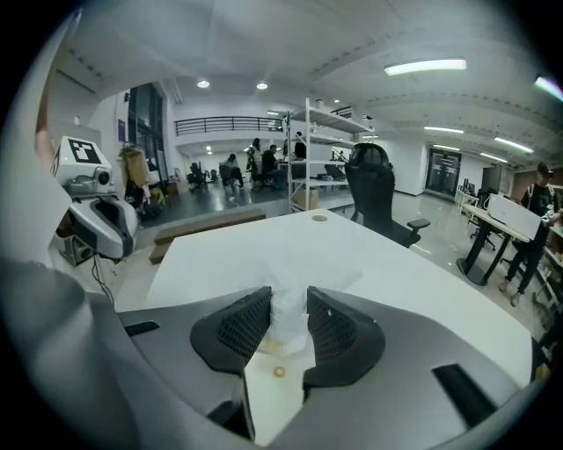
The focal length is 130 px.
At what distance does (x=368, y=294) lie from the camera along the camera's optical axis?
0.187 meters

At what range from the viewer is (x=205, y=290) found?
0.202 meters

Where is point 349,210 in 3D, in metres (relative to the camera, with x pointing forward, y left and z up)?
(2.937, -1.445, 0.304)

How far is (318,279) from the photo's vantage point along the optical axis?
0.230 meters

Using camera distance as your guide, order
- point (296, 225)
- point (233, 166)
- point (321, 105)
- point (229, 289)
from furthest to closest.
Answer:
point (233, 166)
point (321, 105)
point (296, 225)
point (229, 289)

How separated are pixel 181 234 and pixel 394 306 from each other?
2268 millimetres

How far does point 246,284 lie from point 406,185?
650.5cm

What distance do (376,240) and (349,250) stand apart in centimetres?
10.4

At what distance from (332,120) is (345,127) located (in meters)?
0.553

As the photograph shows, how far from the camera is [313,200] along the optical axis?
7.513ft

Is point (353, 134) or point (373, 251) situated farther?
point (353, 134)

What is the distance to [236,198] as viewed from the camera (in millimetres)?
3047

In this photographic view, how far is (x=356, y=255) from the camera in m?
0.285

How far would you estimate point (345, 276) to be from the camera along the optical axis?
231 mm

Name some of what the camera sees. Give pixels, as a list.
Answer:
- tissue (287, 301)

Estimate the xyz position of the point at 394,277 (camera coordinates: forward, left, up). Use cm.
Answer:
(21.0, -21.1, -10.7)

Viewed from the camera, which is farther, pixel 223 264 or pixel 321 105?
pixel 321 105

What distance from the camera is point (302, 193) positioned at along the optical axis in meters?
2.343
